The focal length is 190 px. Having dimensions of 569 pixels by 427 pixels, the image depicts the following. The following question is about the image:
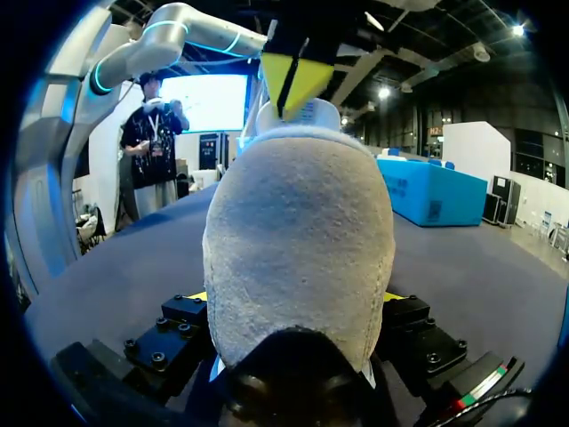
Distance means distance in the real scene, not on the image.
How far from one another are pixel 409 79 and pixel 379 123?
2.296 metres

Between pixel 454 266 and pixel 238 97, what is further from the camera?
pixel 238 97

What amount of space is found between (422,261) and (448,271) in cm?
4.3

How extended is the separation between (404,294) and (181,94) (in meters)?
2.182

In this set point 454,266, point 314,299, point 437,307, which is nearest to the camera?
point 314,299

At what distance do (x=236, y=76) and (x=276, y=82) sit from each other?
2051 millimetres

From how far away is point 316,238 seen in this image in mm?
53

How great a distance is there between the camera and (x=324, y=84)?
0.286 ft

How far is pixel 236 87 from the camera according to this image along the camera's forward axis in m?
1.504

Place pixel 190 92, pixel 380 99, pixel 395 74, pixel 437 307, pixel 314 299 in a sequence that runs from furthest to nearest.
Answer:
pixel 380 99, pixel 395 74, pixel 190 92, pixel 437 307, pixel 314 299

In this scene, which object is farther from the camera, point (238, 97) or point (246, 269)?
point (238, 97)

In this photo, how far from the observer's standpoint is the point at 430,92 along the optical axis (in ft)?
13.011

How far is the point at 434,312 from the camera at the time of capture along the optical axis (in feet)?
0.406

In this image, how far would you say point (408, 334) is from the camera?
5.3 centimetres

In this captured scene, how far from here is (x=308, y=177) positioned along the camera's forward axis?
0.053m

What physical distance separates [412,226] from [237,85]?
198.8 cm

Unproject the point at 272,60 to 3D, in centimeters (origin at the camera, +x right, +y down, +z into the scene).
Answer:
(-1.4, -8.9, 7.7)

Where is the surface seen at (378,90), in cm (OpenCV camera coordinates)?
(289.2, -455.7, 503.3)

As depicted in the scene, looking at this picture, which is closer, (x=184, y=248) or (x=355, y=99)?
(x=184, y=248)

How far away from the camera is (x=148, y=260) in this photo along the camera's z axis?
0.185 meters

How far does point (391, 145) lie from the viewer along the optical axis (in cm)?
589.3

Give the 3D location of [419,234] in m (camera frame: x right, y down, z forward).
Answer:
(0.240, 0.031, 0.310)
